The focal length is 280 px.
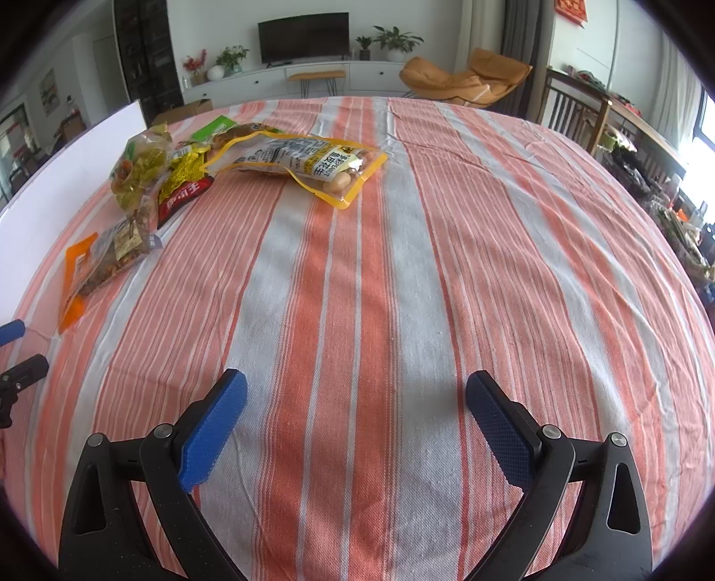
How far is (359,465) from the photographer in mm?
95

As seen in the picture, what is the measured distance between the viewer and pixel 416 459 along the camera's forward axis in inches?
3.75

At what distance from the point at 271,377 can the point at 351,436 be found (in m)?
0.044

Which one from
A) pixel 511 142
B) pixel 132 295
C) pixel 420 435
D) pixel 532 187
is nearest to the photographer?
pixel 420 435

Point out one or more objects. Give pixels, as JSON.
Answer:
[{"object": "yellow-rimmed clear peanut pouch", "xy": [295, 163]}]

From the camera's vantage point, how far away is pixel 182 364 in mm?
120

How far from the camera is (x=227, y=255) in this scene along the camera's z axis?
16.6 cm

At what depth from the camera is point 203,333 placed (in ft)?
0.430

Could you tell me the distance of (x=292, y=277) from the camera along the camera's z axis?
153 mm

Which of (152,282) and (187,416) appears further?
(152,282)

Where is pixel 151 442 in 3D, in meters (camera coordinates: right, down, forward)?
(-0.060, 0.043, 0.056)

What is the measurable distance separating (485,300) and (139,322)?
20.9 centimetres

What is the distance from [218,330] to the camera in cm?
13.2

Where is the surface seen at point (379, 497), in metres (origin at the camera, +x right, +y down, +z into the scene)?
(0.010, 0.078, 0.086)

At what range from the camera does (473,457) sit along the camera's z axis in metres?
0.094

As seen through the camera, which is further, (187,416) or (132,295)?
(132,295)

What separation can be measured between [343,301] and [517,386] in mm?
98

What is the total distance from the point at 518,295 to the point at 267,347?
0.464 feet
